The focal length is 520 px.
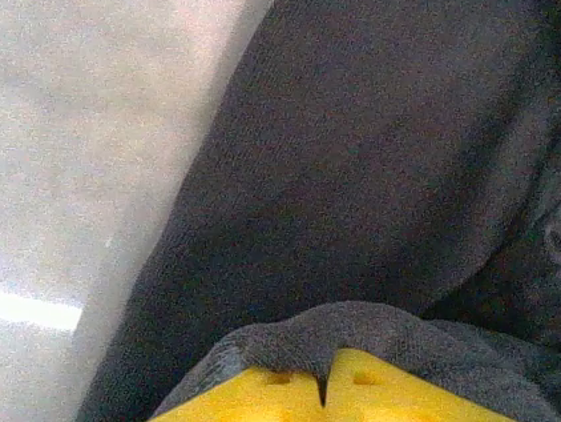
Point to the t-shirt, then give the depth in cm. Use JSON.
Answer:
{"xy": [434, 129], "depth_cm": 14.1}

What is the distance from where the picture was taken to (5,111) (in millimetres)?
111

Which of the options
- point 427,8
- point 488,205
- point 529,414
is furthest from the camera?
point 488,205

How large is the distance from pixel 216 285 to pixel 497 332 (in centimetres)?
7.6

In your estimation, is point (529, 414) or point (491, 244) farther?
point (491, 244)

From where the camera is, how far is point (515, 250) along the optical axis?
149mm

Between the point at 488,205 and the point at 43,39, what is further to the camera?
the point at 488,205

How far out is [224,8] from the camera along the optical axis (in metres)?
0.116

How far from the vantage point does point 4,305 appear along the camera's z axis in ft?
0.425

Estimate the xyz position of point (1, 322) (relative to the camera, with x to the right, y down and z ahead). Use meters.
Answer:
(-0.067, 0.027, 0.131)

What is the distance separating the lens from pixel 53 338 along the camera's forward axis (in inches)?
5.42

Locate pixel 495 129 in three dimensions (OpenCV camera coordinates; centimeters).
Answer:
(6.2, -2.3, 14.6)

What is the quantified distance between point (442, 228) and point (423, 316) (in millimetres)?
28

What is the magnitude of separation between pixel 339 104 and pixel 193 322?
6.9 centimetres

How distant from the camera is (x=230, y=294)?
5.63 inches

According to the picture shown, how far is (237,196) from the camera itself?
0.133 m

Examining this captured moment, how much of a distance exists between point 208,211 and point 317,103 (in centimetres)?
3.8

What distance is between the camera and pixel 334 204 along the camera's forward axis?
0.141 metres
